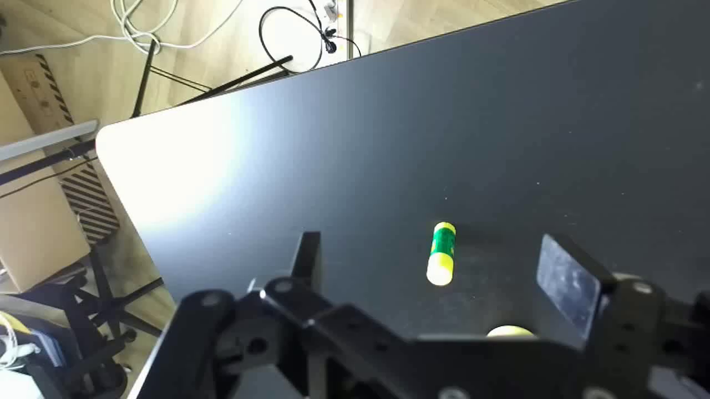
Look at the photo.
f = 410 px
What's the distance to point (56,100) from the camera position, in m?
roughly 2.071m
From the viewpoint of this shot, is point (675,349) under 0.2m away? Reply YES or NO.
YES
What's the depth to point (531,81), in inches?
roughly 19.2in
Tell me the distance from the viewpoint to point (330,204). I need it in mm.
roughly 629mm
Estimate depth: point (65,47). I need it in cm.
roughly 194.2cm
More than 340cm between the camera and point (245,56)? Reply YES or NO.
NO
